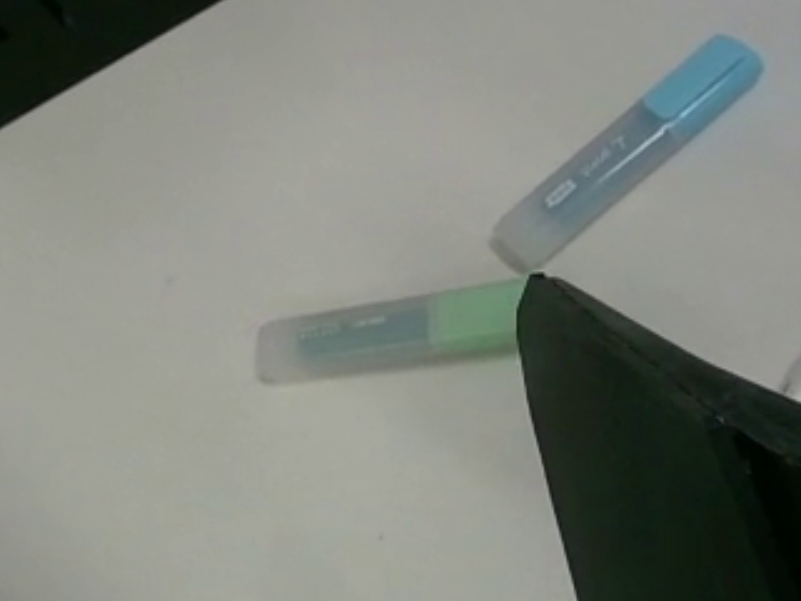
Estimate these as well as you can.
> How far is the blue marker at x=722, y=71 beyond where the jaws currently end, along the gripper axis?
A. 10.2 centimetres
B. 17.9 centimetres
B
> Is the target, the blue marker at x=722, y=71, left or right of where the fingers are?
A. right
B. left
A
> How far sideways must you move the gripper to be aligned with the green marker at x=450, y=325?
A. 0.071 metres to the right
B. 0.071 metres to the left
A
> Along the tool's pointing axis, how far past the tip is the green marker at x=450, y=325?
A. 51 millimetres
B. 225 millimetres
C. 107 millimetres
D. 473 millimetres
C
